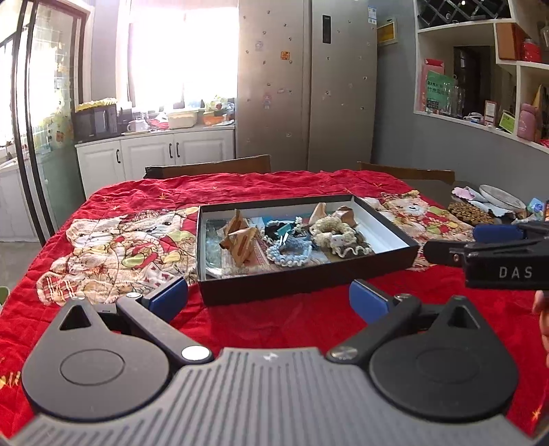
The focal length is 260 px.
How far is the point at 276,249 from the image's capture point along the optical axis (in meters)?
0.373

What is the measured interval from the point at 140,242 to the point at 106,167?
1.781m

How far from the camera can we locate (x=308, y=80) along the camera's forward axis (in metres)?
1.389

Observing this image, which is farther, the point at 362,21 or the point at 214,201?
the point at 362,21

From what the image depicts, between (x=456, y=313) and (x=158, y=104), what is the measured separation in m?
2.487

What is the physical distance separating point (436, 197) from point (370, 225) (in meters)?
0.395

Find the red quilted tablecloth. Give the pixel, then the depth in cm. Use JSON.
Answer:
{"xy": [137, 191], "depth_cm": 60.4}

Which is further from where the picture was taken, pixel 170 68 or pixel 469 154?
pixel 170 68

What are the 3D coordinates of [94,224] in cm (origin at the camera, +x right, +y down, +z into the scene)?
(-38.6, 1.3, 46.2)

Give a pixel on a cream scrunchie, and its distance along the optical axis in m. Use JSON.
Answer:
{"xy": [331, 227], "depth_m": 0.411}

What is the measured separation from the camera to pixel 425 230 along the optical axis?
1.531 ft

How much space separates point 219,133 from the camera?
1.799 m

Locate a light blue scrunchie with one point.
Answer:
(290, 252)

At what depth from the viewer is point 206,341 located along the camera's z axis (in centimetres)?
24.3

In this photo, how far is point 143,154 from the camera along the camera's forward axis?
5.738ft

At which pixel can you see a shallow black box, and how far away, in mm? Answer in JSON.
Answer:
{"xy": [398, 256], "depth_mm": 335}

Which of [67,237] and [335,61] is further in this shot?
[335,61]

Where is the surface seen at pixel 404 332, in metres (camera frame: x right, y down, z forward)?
(0.046, 0.039, 0.073)

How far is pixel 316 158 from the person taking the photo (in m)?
1.606

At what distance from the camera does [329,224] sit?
0.409m

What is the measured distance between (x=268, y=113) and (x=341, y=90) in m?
0.496

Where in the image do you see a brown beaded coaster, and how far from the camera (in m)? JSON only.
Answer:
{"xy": [468, 213], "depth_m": 0.564}
